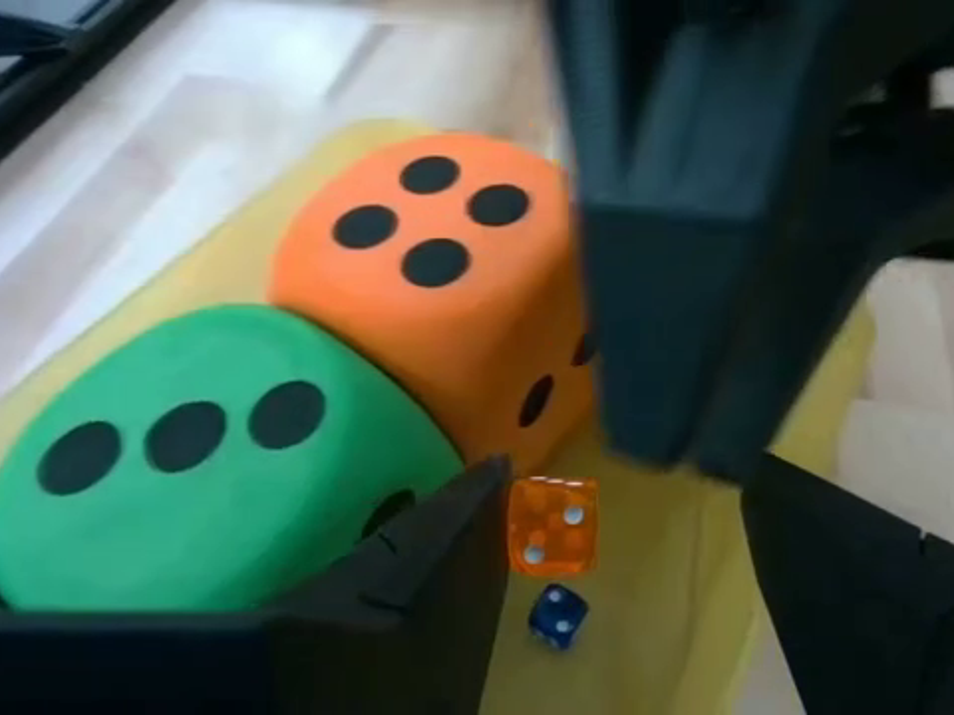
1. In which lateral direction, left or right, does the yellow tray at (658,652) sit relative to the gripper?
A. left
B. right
B
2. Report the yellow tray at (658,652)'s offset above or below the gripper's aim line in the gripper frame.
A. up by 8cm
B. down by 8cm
B
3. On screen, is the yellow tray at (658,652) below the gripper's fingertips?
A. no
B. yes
B
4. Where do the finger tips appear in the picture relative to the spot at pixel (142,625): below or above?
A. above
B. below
A
